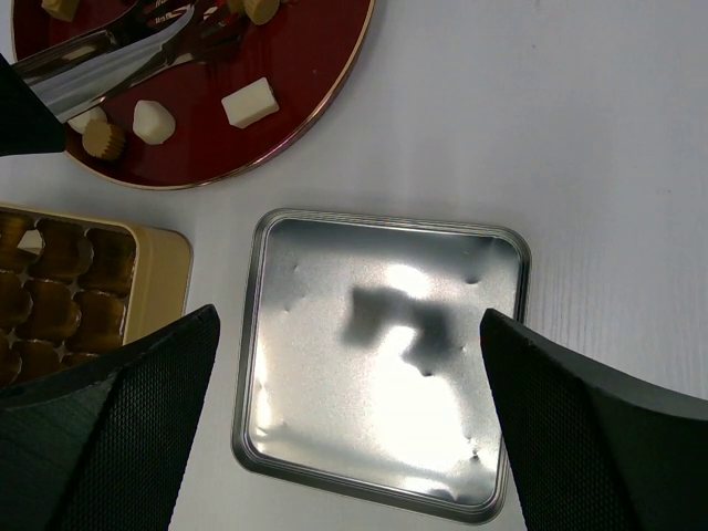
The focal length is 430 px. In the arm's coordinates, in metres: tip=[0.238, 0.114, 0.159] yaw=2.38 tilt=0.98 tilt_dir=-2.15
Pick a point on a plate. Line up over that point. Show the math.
Plate: at (305, 50)
Going straight down, the gripper lands at: (405, 308)
Offset right in the picture ≈ -0.072 m
Offset up in the picture ≈ 0.186 m
Picture right, in the arm's axes = (cos(yaw), sin(yaw)) = (cos(2.38), sin(2.38)) = (-0.724, 0.690)
Picture up, in the arm's axes = (-sin(yaw), cos(yaw)) = (-0.690, -0.724)
Move = offset right · picture right + offset up · picture up = -0.072 · (-0.724, 0.690) + 0.186 · (-0.690, -0.724) = (-0.076, -0.184) m
New position = tip + move = (0.238, 0.114) + (-0.076, -0.184) = (0.162, -0.070) m
Length of the move = √((-0.076)² + (-0.184)²) = 0.199 m
Lined up before the move (within 0.02 m)? 0.199 ≥ 0.02, so no
